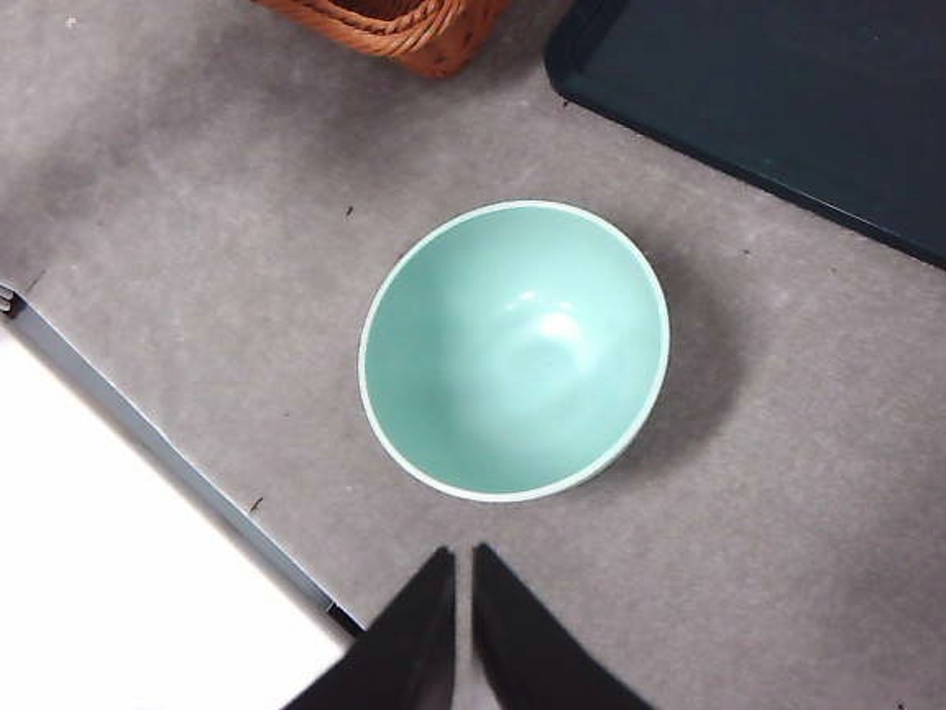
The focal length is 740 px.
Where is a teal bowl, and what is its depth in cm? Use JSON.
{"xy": [514, 345], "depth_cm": 33.3}
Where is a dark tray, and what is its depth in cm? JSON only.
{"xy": [831, 102], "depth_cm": 31.8}
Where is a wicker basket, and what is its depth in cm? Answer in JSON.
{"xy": [434, 36], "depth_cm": 33.3}
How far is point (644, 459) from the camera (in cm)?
30.4
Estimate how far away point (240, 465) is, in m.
0.367
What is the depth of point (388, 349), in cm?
30.8
